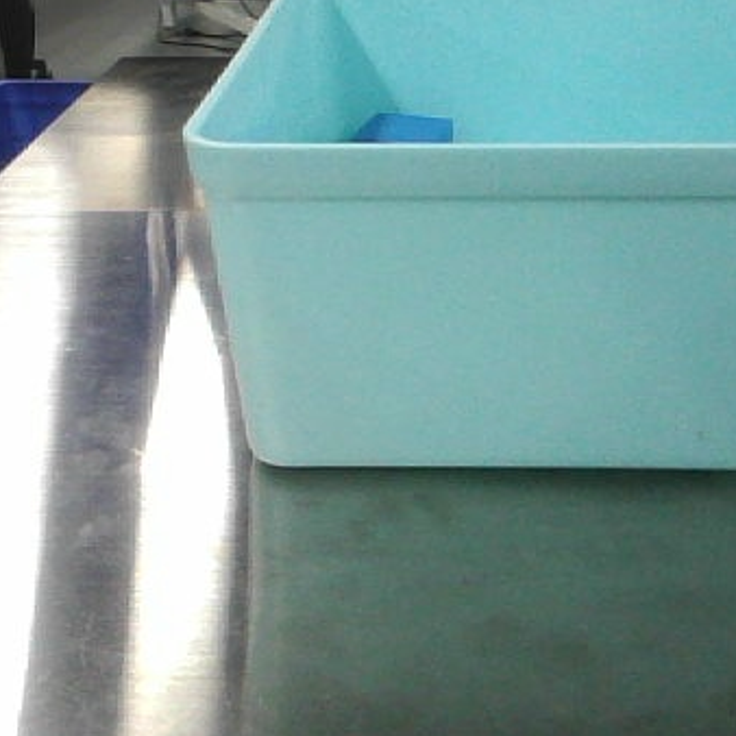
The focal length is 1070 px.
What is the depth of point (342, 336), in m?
0.28
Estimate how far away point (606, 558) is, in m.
0.31
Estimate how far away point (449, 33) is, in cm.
48.2
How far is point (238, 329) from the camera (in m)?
0.28
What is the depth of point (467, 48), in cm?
48.4
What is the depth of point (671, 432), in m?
0.29
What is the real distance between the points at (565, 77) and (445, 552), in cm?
24.6
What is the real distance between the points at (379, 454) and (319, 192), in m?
0.08
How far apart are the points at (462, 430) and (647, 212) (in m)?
0.08
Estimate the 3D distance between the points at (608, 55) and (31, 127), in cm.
119.7
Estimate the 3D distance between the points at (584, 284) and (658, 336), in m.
0.03
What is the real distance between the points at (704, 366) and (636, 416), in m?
0.02
